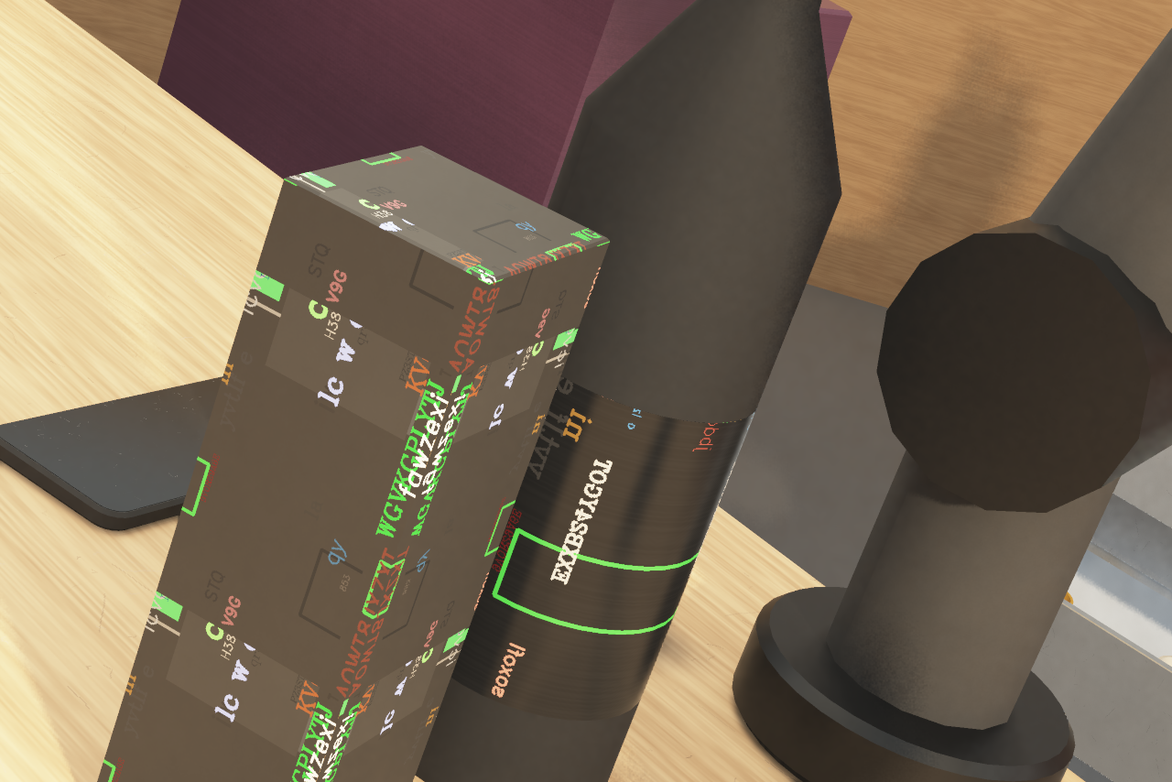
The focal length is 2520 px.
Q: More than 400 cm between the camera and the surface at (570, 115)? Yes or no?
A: No.
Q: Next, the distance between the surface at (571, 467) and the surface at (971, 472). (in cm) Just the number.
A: 17
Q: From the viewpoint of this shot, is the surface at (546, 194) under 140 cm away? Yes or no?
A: No.
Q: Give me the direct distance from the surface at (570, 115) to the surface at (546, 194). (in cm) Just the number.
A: 8
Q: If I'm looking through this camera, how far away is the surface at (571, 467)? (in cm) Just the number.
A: 81
